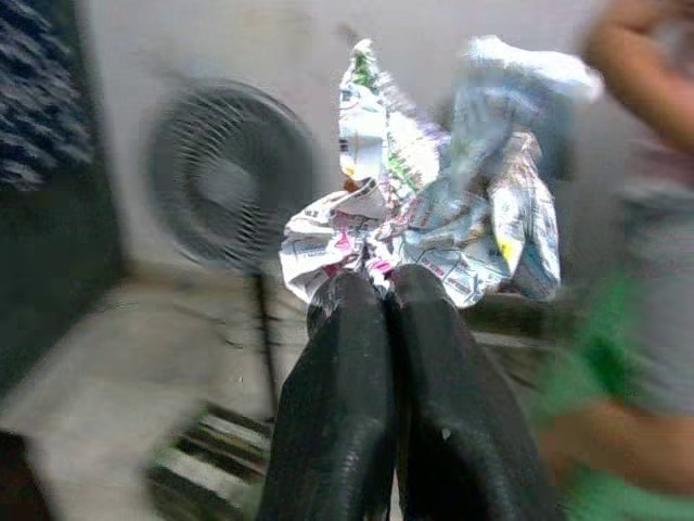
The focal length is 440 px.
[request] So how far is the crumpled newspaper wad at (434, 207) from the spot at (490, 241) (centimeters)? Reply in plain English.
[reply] They're about 1.8 centimeters apart.
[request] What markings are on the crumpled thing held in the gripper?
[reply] It is covered in printed text with small colourful patches.
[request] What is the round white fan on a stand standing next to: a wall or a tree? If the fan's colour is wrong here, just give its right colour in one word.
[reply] Black.
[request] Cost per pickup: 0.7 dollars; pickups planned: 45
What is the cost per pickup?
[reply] The cost per pickup is 0.7 dollars.
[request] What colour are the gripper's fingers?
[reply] The gripper's fingers are black.
